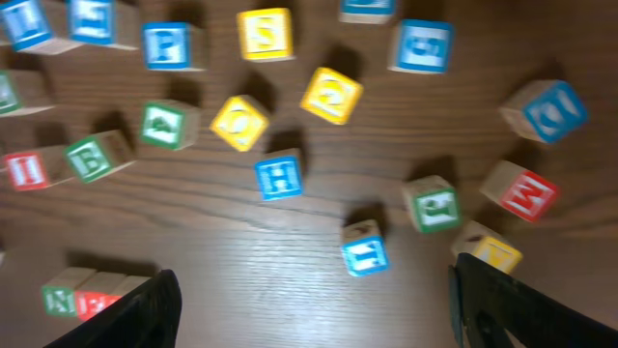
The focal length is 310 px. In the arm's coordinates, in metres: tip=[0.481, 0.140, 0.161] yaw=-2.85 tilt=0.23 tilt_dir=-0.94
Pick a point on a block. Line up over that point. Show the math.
Block: at (333, 92)
Going straight down, the gripper lands at: (322, 171)
Offset right in the picture: about 0.007 m
Offset up in the picture: about 0.063 m
Picture right, in the arm's axes = (cos(yaw), sin(yaw)) = (cos(-2.85), sin(-2.85)) = (-0.958, -0.287)
Picture up, in the arm's axes = (-sin(yaw), cos(yaw)) = (0.287, -0.958)
Move = offset right * picture right + offset up * picture up = 0.007 * (-0.958, -0.287) + 0.063 * (0.287, -0.958) = (0.011, -0.062) m
New position = tip + move = (0.481, 0.140) + (0.011, -0.062) = (0.492, 0.078) m
Distance to move = sqrt(0.011^2 + (-0.062)^2) = 0.063 m
Lined up already (within 0.02 m)? 0.063 >= 0.02, so no
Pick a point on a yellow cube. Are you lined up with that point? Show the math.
Yellow cube: at (238, 125)
Going straight down, the gripper lands at: (322, 171)
Offset right in the picture: about -0.059 m
Offset up in the picture: about 0.040 m
Picture right, in the arm's axes = (cos(yaw), sin(yaw)) = (cos(-2.85), sin(-2.85)) = (-0.958, -0.287)
Picture up, in the arm's axes = (-sin(yaw), cos(yaw)) = (0.287, -0.958)
Move = offset right * picture right + offset up * picture up = -0.059 * (-0.958, -0.287) + 0.040 * (0.287, -0.958) = (0.068, -0.021) m
New position = tip + move = (0.481, 0.140) + (0.068, -0.021) = (0.549, 0.119) m
Distance to move = sqrt(0.068^2 + (-0.021)^2) = 0.071 m
Lined up (within 0.02 m)? 0.071 >= 0.02, so no
